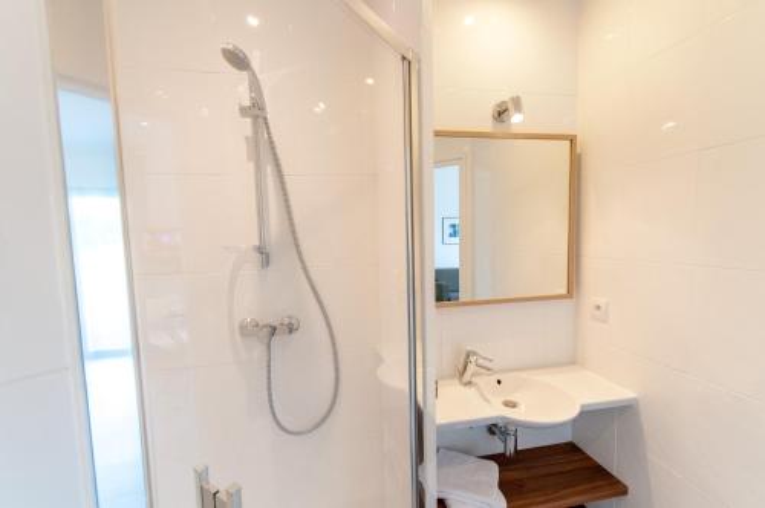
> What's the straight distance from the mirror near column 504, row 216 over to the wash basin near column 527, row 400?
72 cm
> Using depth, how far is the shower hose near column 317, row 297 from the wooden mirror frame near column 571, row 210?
108 cm
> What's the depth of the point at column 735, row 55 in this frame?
124 cm
